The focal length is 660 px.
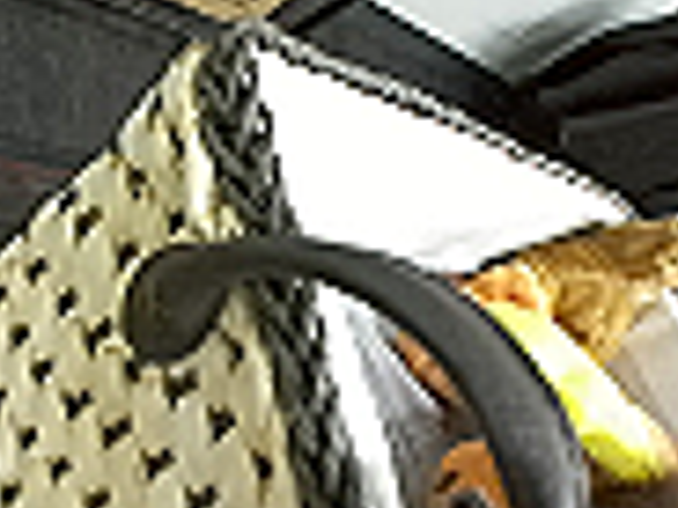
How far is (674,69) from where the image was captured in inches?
60.58

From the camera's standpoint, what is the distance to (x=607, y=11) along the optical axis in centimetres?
185.3

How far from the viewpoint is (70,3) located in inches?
47.06

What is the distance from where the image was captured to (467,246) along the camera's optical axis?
16.89 inches

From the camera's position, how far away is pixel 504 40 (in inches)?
77.55

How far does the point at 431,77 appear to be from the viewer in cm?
199.2

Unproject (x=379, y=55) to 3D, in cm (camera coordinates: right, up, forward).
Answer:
(11.5, 55.5, 182.4)

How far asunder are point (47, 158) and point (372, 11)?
1031 millimetres

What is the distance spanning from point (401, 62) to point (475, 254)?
1564mm

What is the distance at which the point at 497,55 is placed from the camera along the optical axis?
2041 mm

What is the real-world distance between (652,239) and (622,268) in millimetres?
28

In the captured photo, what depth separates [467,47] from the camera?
6.532 feet

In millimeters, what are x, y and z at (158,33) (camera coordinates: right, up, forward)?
(-358, 442, 1328)

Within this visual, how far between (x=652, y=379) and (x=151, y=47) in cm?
115.7

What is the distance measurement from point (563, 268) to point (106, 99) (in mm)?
989

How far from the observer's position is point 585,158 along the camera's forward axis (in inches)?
63.55

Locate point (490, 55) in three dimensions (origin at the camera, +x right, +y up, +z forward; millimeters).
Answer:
(476, 626, 2038)
